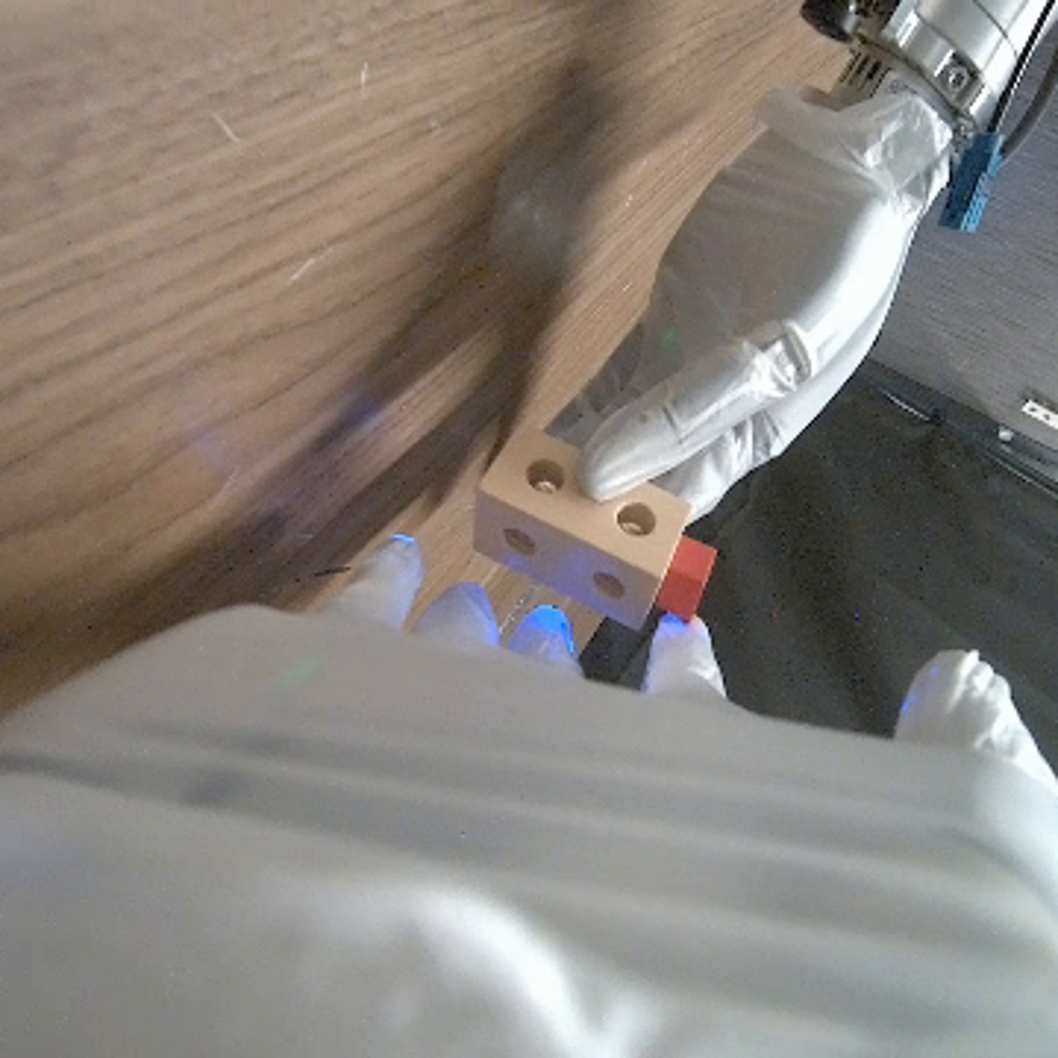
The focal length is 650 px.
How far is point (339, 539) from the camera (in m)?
0.240
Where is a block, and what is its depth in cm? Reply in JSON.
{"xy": [592, 548], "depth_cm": 21.9}
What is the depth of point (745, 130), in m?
0.442
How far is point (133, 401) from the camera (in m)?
0.148
